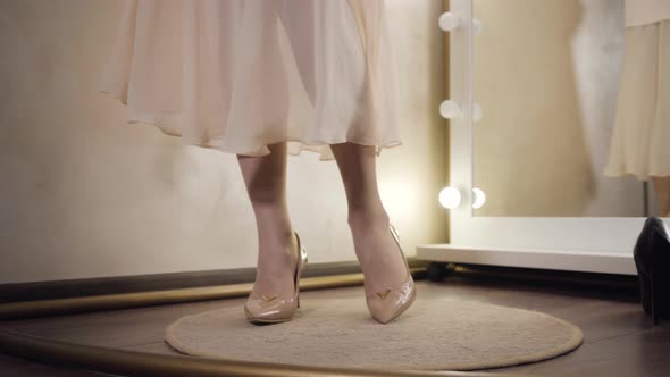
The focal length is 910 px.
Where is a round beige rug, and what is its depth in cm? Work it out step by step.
Position in the image: (380, 342)
Edge pixels: (166, 335), (581, 335)
Size in pixels = 581 − 166 = 415 px
Real size ≈ 74.7 cm
Depth = focal length × real size ÷ size in pixels = 910 × 74.7 ÷ 415 = 163.8 cm
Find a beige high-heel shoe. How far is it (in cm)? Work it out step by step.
Position in the image: (392, 295)
Edge pixels: (384, 323), (394, 227)
Size in pixels = √((394 − 384)² + (323 − 227)²) = 97 px
Real size ≈ 18.6 cm
Depth = focal length × real size ÷ size in pixels = 910 × 18.6 ÷ 97 = 174.5 cm
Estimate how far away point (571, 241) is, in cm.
235.9
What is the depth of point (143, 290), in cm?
217.1
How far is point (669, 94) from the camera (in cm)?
207.0
